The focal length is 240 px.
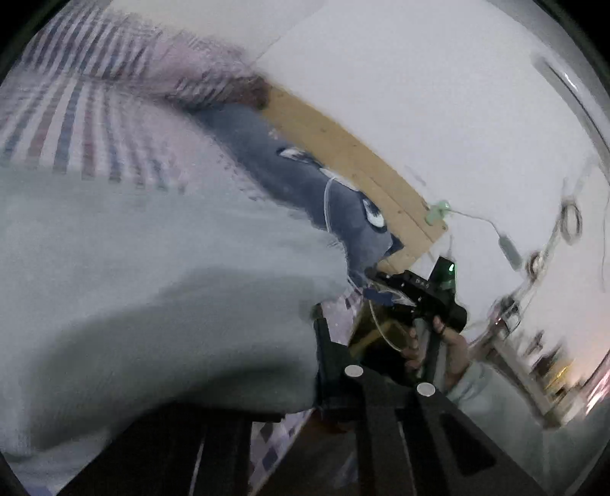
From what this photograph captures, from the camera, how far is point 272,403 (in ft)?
0.237

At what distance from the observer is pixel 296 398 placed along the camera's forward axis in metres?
0.076

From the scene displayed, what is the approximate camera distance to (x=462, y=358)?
257mm

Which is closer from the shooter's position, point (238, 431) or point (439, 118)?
point (238, 431)

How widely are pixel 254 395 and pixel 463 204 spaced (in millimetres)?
915

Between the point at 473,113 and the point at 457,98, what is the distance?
0.087 meters

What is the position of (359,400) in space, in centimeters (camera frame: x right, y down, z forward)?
(2.2, 5.1, 7.3)

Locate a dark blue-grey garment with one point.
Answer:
[305, 179]

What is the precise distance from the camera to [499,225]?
0.651m

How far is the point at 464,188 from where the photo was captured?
67.8cm

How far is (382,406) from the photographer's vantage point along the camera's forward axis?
0.221ft

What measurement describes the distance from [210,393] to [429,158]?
0.911 m

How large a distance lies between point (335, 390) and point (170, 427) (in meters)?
0.062

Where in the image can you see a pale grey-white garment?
(145, 274)

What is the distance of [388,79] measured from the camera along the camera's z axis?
2.169 ft

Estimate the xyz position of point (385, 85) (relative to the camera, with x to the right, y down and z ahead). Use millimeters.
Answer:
(329, -689, 674)

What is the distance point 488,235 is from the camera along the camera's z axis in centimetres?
67.8

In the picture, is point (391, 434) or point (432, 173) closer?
point (391, 434)
